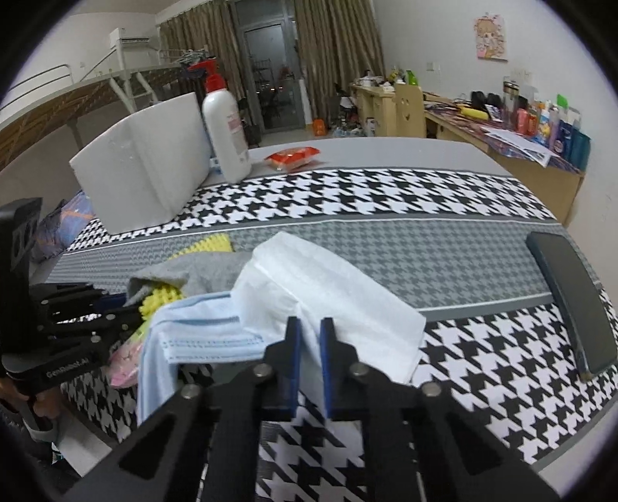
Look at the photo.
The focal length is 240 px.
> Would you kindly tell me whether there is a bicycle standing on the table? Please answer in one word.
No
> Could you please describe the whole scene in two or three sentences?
A gripper reaches over a table with a black-and-white houndstooth covering, where a white cloth or tissue, a light blue face mask, a pump bottle, a white container and a dark phone-like object are laid out. Another black gripper device is visible at the left edge. Behind the table is a room with a raised bed frame, curtains beside a glass door, and a desk crowded with bottles and other items.
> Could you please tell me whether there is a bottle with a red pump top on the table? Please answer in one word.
Yes
> Is the point at (321,286) further back in the scene than pixel (448,251)?
no
